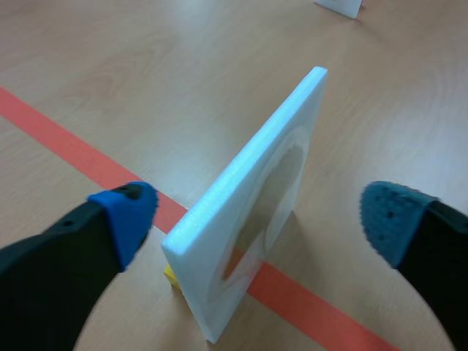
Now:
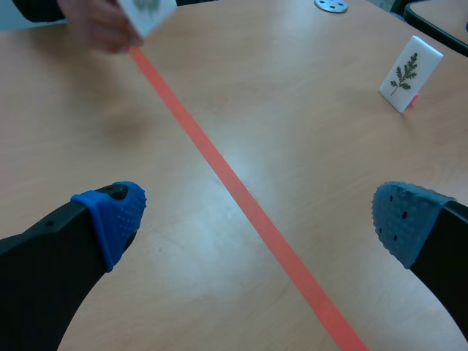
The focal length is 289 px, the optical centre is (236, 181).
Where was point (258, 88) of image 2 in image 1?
[154, 49]
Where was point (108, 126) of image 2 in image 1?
out of view
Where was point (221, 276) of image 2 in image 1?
out of view
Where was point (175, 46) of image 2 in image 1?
[8, 30]
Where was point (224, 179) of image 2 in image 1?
hidden
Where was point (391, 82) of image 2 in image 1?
out of view
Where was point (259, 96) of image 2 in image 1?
[159, 58]
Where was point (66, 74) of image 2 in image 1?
out of view
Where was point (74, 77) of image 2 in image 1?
out of view
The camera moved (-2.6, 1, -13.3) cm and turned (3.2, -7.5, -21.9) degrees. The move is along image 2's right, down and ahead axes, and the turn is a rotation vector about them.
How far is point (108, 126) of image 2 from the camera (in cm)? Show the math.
In image 1: out of view, so can't triangulate
Depth by eye ≈ 34.2 cm
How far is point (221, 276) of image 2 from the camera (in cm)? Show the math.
In image 1: out of view, so can't triangulate
Depth by eye ≈ 25.6 cm
